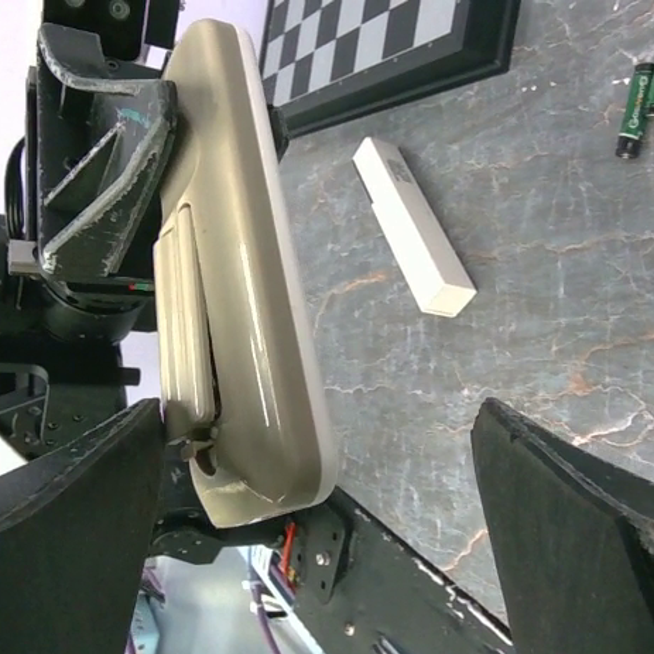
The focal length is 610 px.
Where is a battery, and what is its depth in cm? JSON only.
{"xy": [643, 74], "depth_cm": 28.3}
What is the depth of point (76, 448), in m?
0.109
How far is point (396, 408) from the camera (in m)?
0.425
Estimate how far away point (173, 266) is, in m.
0.159
